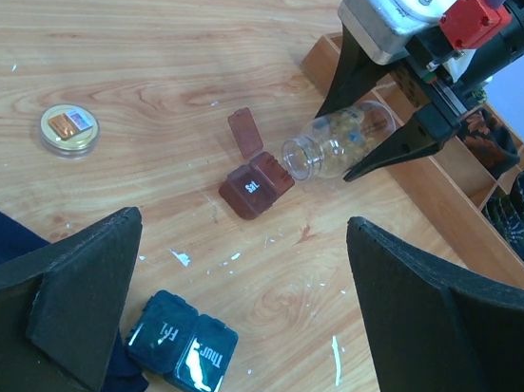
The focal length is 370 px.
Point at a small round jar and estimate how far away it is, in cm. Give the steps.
Pixel: (79, 145)
Edge pixels: (69, 104), (69, 158)
Span in pixels = 158 - 104 = 54 px
Real span ~ 3.9 cm
Distance from the camera = focal length * real span / span in pixels = 370 * 3.9 / 54 = 26.7 cm
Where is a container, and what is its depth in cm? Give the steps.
Pixel: (340, 138)
Edge pixels: (292, 175), (381, 104)
Span in pixels = sqrt((381 - 292)**2 + (175 - 104)**2) = 114 px
Real span ~ 9.7 cm
Distance from the camera = focal length * real span / span in pixels = 370 * 9.7 / 114 = 31.5 cm
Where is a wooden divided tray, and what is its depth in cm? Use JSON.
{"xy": [451, 186], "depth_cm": 38.6}
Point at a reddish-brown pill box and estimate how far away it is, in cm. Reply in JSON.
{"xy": [256, 185], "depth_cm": 29.4}
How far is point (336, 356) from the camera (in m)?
0.275
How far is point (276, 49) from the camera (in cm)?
45.6
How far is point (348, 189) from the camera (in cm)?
38.1
